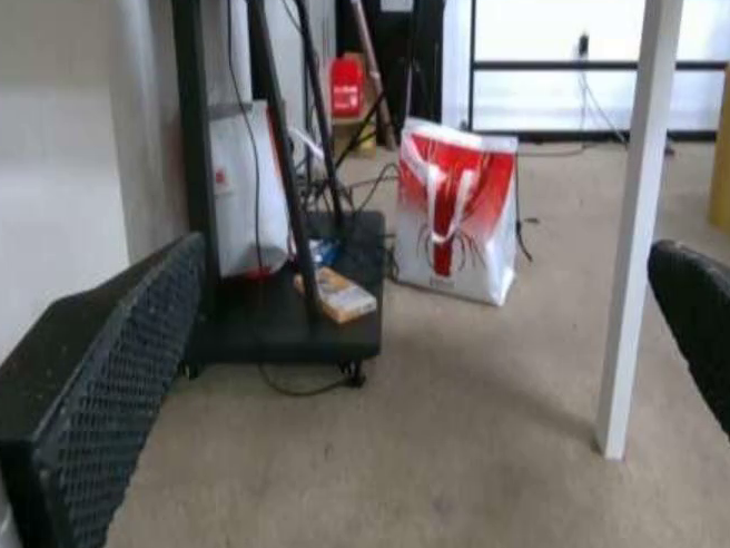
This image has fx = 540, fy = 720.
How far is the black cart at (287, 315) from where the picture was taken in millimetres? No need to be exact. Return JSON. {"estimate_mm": 1132}
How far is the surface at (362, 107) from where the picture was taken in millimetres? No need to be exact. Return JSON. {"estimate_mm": 2640}
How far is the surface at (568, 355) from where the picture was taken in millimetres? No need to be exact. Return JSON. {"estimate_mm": 1145}
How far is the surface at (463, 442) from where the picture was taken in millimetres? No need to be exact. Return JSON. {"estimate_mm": 929}
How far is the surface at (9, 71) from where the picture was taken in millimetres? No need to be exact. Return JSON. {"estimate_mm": 872}
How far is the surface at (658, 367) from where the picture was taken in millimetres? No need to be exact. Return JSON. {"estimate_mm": 1107}
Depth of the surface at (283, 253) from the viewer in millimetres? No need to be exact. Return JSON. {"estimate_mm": 1201}
